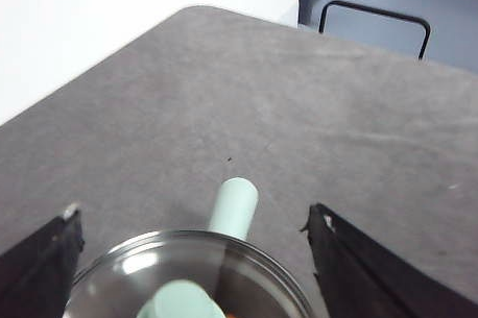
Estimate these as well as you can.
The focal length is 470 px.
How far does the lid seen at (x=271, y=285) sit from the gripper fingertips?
17.8 cm
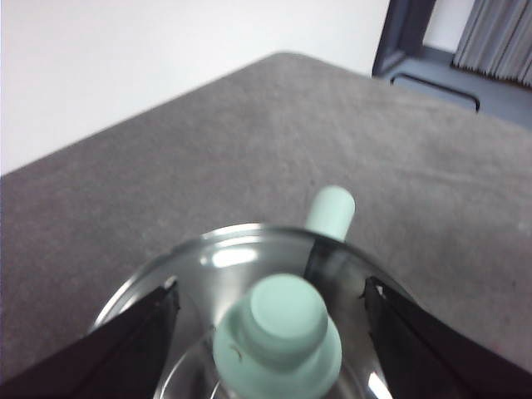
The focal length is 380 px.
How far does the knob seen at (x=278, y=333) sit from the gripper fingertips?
1.8 cm
